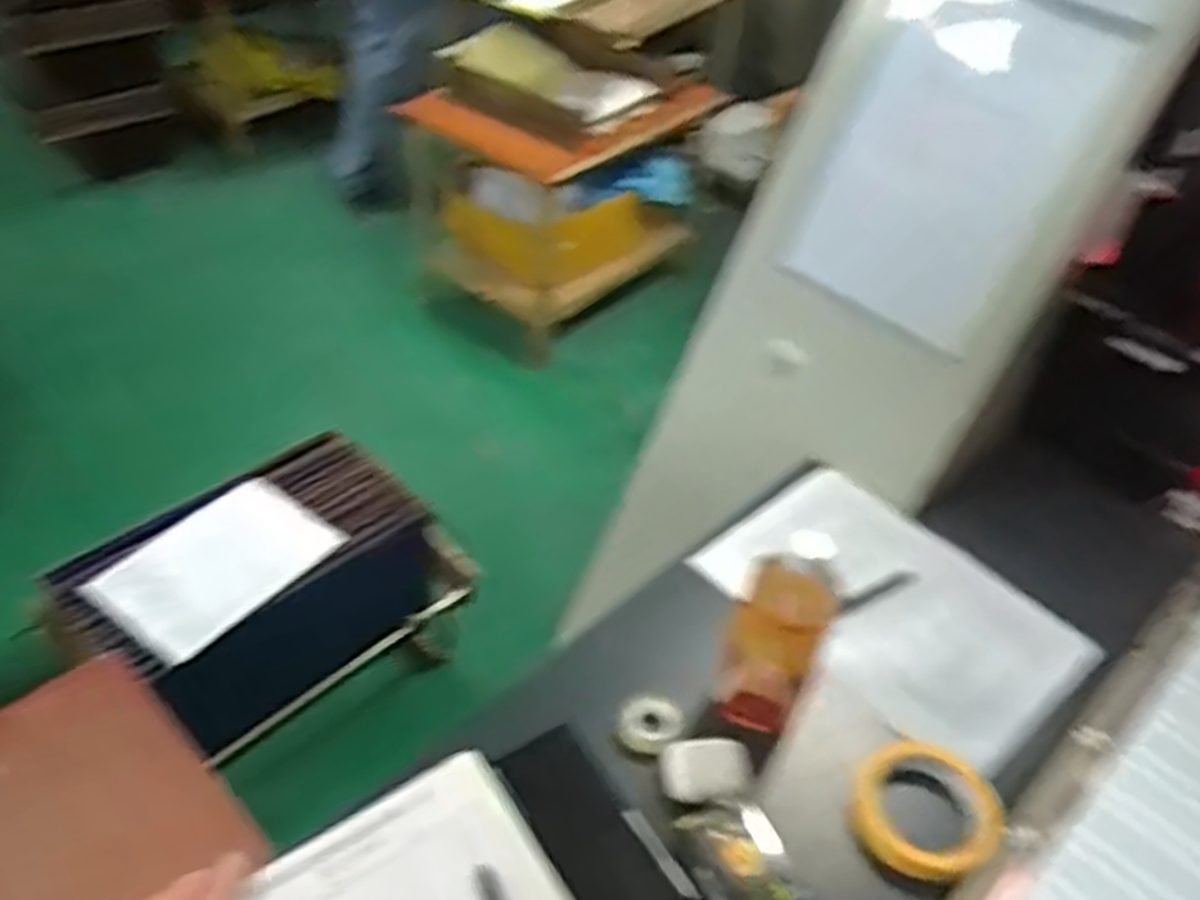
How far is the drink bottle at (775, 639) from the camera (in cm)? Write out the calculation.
Edge pixels: (819, 533), (729, 738)
Actual size ≈ 16.3 cm
Size in the image = √((819 − 729)² + (738 − 533)²) = 224 px
Focal length ≈ 1010 px
Distance = focal length × actual size ÷ size in the image = 1010 × 16.3 ÷ 224 = 73.5 cm
